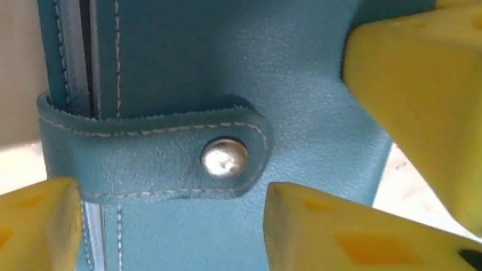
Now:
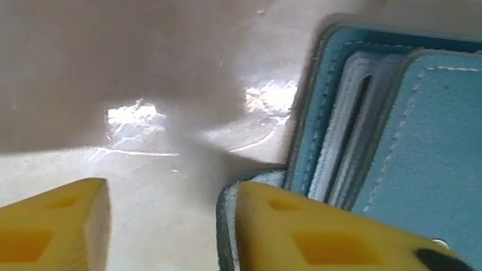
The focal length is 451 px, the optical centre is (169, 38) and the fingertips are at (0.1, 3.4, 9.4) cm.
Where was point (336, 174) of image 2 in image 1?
[91, 80]
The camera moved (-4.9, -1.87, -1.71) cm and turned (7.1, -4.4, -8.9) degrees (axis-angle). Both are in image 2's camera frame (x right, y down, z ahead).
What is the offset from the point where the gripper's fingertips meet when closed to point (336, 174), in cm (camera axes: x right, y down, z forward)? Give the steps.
Match in image 1: (91, 80)
Lens distortion: small
Corrected for the turn = (91, 80) rotated by (-7.1, 4.4, 8.9) degrees = (115, 126)
Parallax in x = 115 - 336 = -221 px
Pixels from centre = 115 - 169 = -54 px
Depth = (focal length · move right - pixels from centre · move ahead) / parallax = (451 · (-4.9) - (-54) · (-1.71)) / (-221) = (-2209.9 - 92.34) / (-221) = -2302.24 / (-221) = 10.4 cm
Right of the camera = (x - centre x) · depth / focal length = (336 - 169) · 10.4 / 451 = 3.9 cm
Down from the camera = (y - centre y) · depth / focal length = (174 - 38) · 10.4 / 451 = 3.1 cm
From the fingertips = (right, down, depth) - fingertips = (3.9, 3.1, 10.4) - (0.1, 3.4, 9.4) = (3.8, -0.3, 1.0) cm
Between the fingers? maybe
